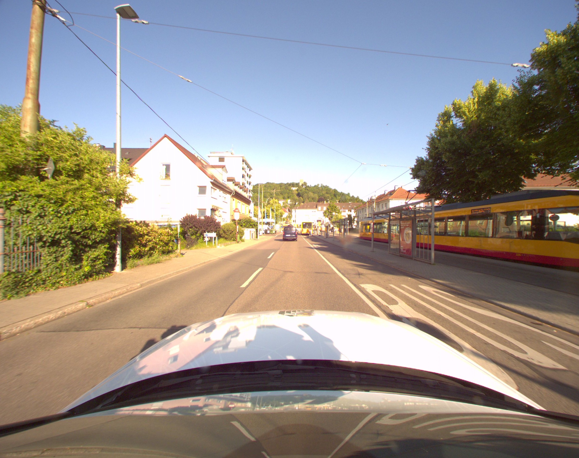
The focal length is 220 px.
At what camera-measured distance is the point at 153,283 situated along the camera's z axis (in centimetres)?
654

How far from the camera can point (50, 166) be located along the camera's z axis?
543 centimetres

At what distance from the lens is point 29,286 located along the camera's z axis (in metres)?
4.85

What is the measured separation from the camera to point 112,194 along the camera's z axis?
21.9 ft

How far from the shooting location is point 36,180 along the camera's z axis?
5351mm

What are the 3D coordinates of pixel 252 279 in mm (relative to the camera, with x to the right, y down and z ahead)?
(-1284, 1593, 6763)

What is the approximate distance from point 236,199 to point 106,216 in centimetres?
3257

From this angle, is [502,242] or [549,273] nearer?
[549,273]

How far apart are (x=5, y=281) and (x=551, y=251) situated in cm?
1700

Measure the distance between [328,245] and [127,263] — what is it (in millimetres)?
16120

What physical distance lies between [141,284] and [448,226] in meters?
17.1

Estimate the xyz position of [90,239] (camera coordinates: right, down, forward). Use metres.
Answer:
(-5.71, 0.32, 6.11)

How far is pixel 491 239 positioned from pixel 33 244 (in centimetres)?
1779

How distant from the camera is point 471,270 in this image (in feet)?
27.4

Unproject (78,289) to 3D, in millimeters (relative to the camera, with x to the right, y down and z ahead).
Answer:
(-5281, 1492, 5307)

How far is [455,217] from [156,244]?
2014cm

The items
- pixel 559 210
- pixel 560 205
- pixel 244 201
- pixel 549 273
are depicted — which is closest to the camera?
pixel 549 273

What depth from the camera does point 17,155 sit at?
5088mm

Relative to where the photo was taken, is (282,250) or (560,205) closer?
(560,205)

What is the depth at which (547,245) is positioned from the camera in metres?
8.90

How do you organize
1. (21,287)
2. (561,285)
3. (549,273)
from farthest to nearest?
(549,273)
(561,285)
(21,287)

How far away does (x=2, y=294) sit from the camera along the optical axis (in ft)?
14.4

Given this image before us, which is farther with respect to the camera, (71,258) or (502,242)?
(502,242)
